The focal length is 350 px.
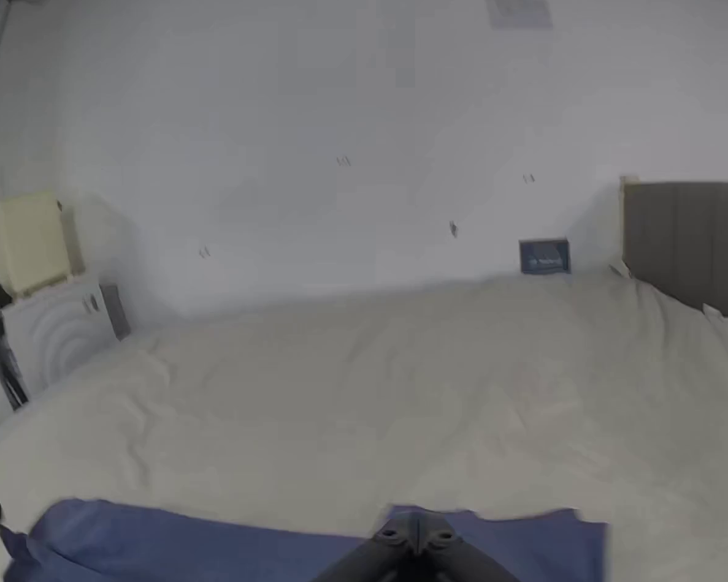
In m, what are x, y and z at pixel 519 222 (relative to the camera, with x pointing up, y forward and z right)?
(0.249, 1.088, 0.510)

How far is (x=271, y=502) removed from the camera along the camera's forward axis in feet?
1.03

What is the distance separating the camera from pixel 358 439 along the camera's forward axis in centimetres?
39.2

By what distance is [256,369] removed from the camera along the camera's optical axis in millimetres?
662

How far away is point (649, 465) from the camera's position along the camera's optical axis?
0.23 m

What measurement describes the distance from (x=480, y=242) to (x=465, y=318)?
0.49 m

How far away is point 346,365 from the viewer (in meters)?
0.61

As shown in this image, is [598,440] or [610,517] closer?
[610,517]

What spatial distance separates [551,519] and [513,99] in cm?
119.2

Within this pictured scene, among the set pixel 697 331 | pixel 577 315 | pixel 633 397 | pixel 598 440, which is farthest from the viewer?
pixel 577 315

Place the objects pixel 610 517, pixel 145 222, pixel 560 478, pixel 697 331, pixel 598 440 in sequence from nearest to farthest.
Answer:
pixel 610 517 < pixel 560 478 < pixel 598 440 < pixel 697 331 < pixel 145 222

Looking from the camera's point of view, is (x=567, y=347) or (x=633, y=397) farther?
(x=567, y=347)

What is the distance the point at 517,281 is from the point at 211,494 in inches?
37.90

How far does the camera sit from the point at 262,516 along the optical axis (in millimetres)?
295

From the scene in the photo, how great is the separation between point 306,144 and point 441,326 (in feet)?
2.76

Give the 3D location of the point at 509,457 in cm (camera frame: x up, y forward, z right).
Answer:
(-16.7, 30.3, 14.7)

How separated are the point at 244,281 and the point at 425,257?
0.71 m

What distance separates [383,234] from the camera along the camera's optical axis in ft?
3.94

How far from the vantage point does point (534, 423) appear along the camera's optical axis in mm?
344

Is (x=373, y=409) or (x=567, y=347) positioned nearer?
(x=373, y=409)

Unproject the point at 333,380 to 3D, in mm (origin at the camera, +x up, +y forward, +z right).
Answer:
(-144, 558, -52)

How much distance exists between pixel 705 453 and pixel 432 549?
0.37 meters

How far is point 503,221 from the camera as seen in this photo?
3.610 feet
